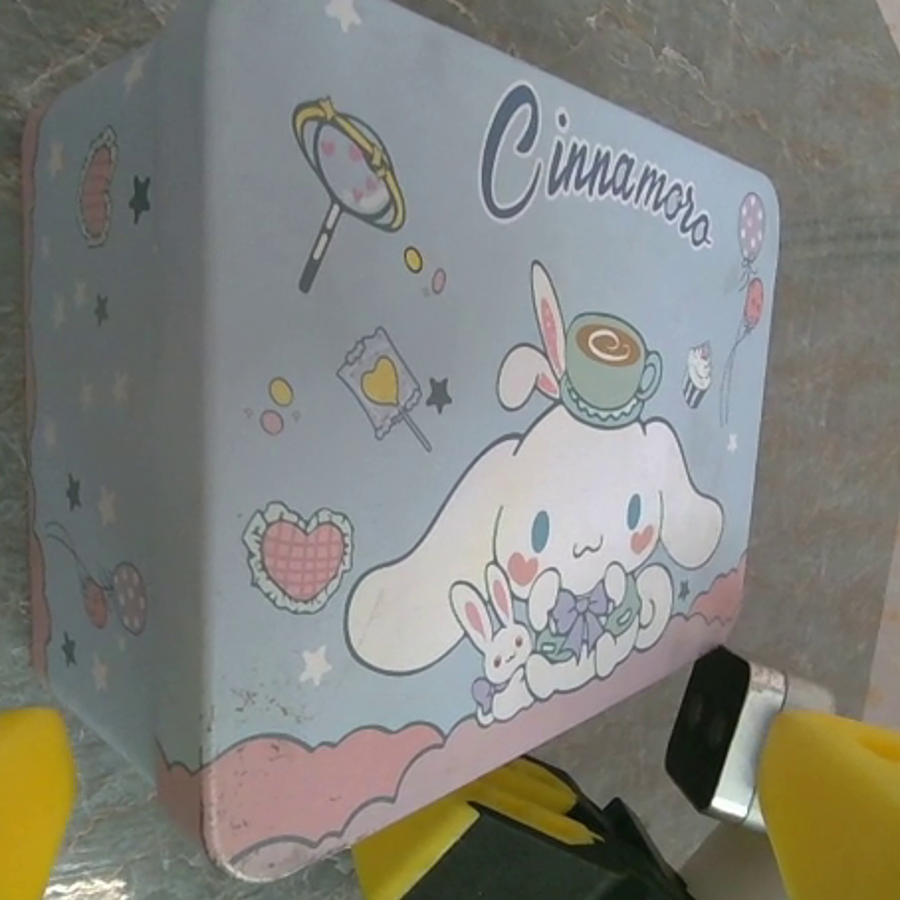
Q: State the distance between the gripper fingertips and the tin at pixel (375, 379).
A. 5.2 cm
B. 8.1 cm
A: A
